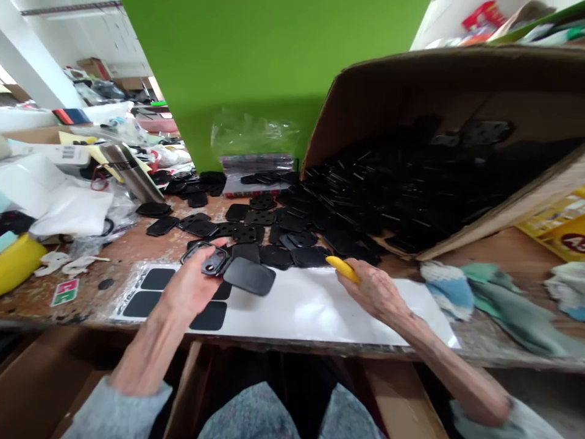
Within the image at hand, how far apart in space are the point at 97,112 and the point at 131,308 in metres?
1.822

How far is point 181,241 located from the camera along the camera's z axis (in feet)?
1.441

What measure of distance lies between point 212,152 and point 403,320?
67.5cm

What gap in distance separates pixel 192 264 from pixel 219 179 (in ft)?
1.662

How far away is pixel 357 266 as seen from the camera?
321 mm

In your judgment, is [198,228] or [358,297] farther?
[198,228]

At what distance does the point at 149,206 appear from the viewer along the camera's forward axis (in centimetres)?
52.3

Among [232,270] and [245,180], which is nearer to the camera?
[232,270]

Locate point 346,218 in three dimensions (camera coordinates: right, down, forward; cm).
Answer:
(12.3, -0.4, 47.0)

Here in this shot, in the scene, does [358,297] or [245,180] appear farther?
[245,180]

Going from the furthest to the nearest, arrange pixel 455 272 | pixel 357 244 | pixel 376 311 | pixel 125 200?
pixel 125 200
pixel 357 244
pixel 455 272
pixel 376 311

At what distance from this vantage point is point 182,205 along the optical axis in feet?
1.836

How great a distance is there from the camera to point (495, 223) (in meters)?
0.315

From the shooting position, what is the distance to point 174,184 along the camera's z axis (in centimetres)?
63.8

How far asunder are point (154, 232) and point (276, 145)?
1.609 ft

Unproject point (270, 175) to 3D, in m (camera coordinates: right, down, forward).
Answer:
(-0.073, -0.193, 0.625)

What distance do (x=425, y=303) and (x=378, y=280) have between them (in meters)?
0.141

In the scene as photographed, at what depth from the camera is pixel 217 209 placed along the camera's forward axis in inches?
21.74

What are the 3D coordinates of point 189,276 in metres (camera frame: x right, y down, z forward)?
(-0.128, 0.094, 0.222)

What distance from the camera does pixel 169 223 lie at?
48.2 cm

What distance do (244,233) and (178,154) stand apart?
690mm

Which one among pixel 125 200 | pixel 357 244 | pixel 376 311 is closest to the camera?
pixel 376 311

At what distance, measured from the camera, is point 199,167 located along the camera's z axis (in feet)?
2.088
